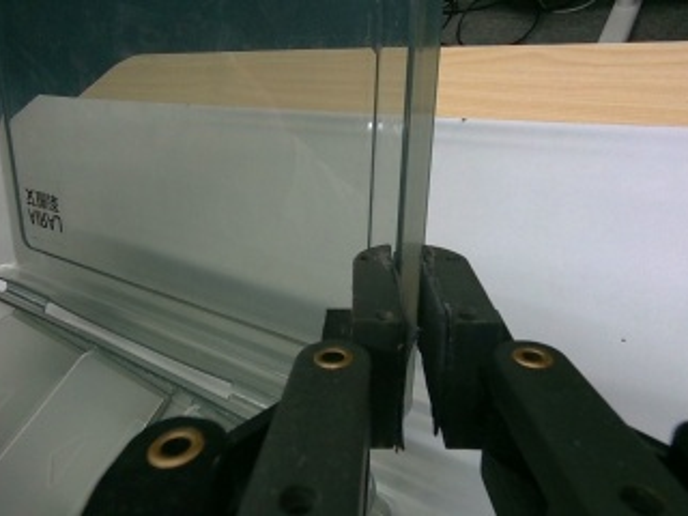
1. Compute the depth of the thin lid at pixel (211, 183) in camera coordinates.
0.151m
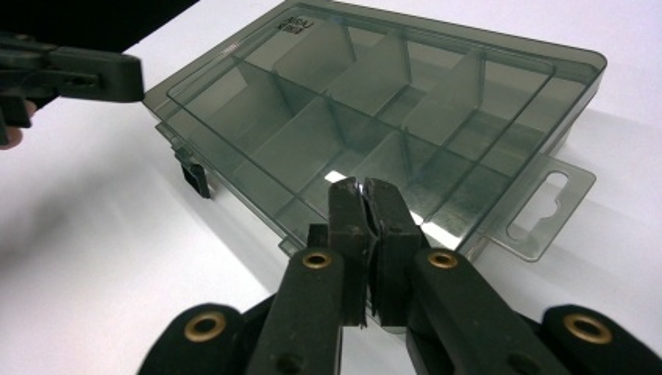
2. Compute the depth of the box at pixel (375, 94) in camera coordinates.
0.202m
